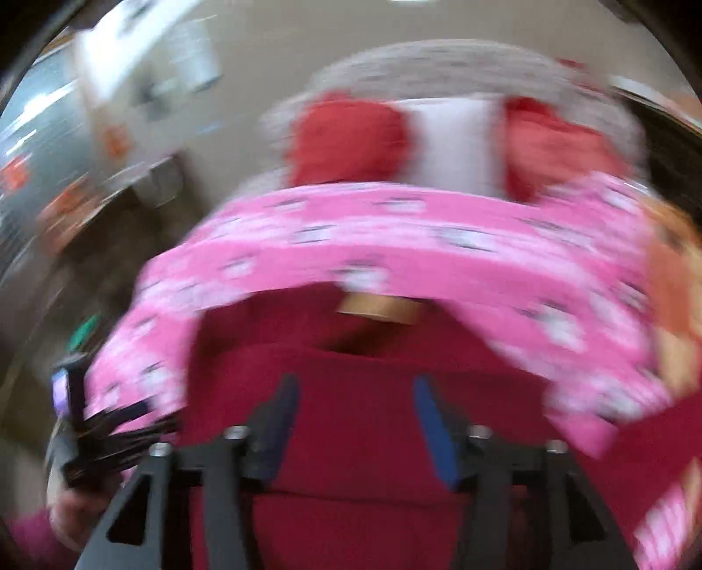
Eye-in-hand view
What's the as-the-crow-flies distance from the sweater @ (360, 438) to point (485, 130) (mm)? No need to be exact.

approx. 733mm

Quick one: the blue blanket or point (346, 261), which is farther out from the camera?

no blue blanket in this image

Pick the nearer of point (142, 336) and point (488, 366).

point (488, 366)

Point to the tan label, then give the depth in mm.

(379, 307), 203mm

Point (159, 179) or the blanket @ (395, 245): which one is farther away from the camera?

point (159, 179)

